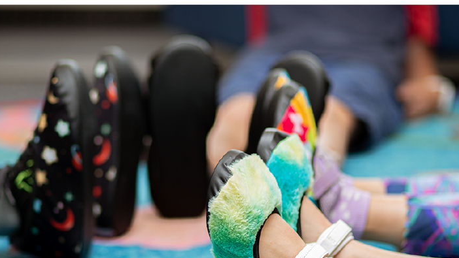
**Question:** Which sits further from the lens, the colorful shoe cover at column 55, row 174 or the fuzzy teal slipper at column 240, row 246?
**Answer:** colorful shoe cover

